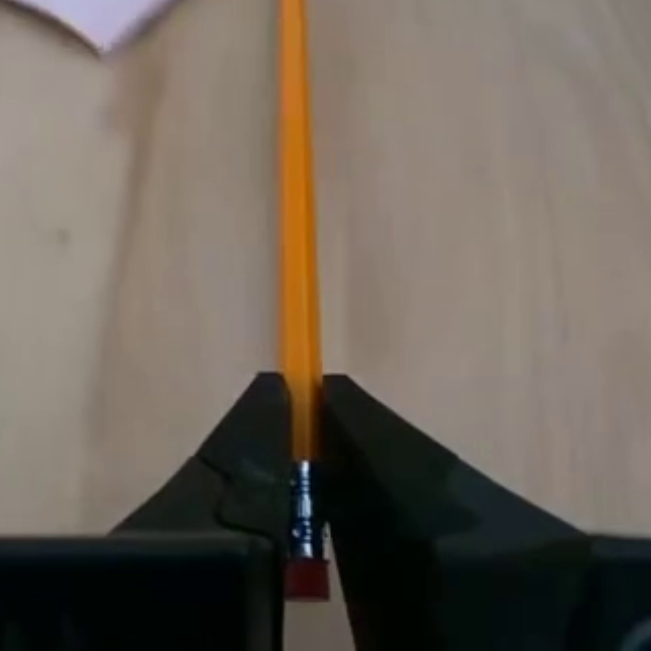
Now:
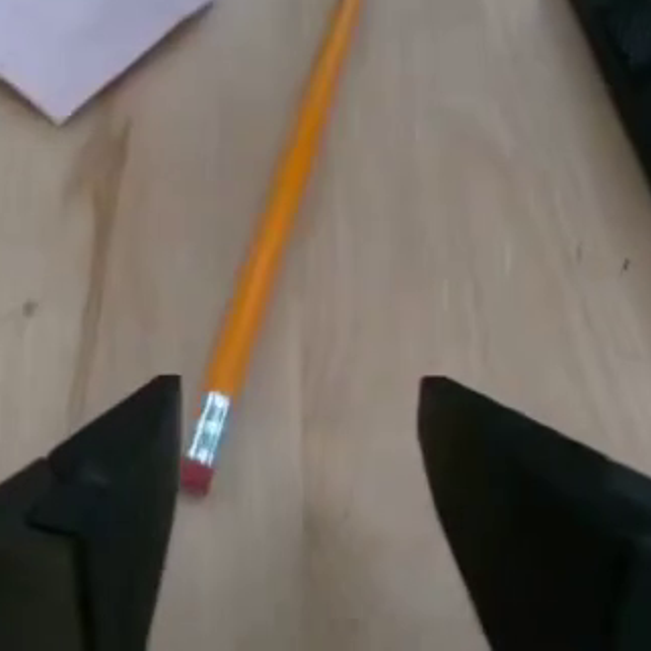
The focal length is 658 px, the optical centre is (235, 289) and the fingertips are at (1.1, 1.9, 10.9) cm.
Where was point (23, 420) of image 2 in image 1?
[53, 351]
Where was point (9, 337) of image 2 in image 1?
[42, 267]
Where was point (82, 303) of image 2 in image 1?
[116, 232]
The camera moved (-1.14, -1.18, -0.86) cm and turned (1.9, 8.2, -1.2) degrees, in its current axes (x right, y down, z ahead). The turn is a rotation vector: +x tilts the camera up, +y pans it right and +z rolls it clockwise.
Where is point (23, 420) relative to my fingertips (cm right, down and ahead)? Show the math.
In image 1: (53, 351)
Lens distortion: small
Corrected for the turn = (53, 351) rotated by (-1.9, -8.2, 1.2) degrees = (-56, 372)
Parallax in x = -56 − 23 = -79 px
Pixels from centre = -56 − 235 = -291 px
Depth = (focal length × move right − pixels from centre × move ahead) / parallax = (658 × (-1.14) − (-291) × (-0.86)) / (-79) = (-750.12 − 250.26) / (-79) = -1000.38 / (-79) = 12.7 cm
Right of the camera = (x − centre x) × depth / focal length = (23 − 235) × 12.7 / 658 = -4.1 cm
Down from the camera = (y − centre y) × depth / focal length = (420 − 289) × 12.7 / 658 = 2.5 cm
Offset = (right, down, depth) − fingertips = (-4.1, 2.5, 12.7) − (1.1, 1.9, 10.9) = (-5.2, 0.6, 1.8) cm
Is that point where the fingertips would close? no
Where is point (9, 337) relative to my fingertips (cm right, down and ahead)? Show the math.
In image 1: (42, 267)
Lens distortion: small
Corrected for the turn = (42, 267) rotated by (-1.9, -8.2, 1.2) degrees = (-65, 283)
Parallax in x = -65 − 9 = -74 px
Pixels from centre = -65 − 235 = -300 px
Depth = (focal length × move right − pixels from centre × move ahead) / parallax = (658 × (-1.14) − (-300) × (-0.86)) / (-74) = (-750.12 − 258) / (-74) = -1008.12 / (-74) = 13.6 cm
Right of the camera = (x − centre x) × depth / focal length = (9 − 235) × 13.6 / 658 = -4.7 cm
Down from the camera = (y − centre y) × depth / focal length = (337 − 289) × 13.6 / 658 = 1.0 cm
Offset = (right, down, depth) − fingertips = (-4.7, 1.0, 13.6) − (1.1, 1.9, 10.9) = (-5.8, -0.9, 2.7) cm
Is that point where the fingertips would close? no
